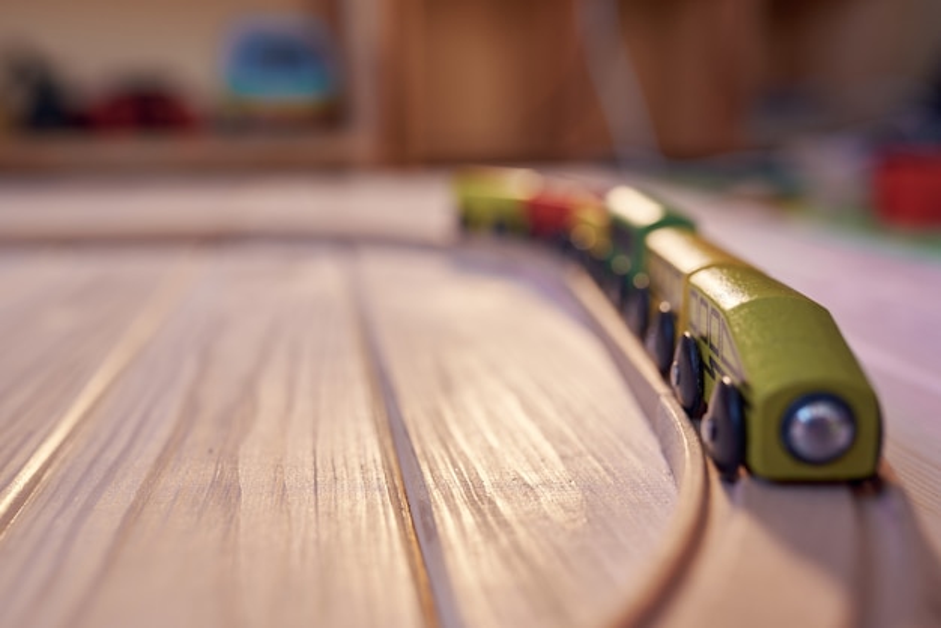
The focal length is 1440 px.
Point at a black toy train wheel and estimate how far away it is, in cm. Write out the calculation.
Pixel: (725, 428)
Endpoints: (723, 377), (726, 480)
Span in pixels = √((726 - 723)² + (480 - 377)²) = 103 px
Physical span ≈ 2.3 cm
Depth = focal length × physical span / span in pixels = 1440 × 2.3 / 103 = 32.2 cm
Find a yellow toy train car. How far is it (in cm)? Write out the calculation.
Pixel: (495, 199)
Endpoints: (457, 200), (541, 188)
Span in pixels = √((541 - 457)² + (200 - 188)²) = 85 px
Physical span ≈ 4.6 cm
Depth = focal length × physical span / span in pixels = 1440 × 4.6 / 85 = 77.9 cm
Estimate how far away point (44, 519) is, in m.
0.328
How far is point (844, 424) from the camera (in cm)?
31.5
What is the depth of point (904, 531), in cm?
30.5
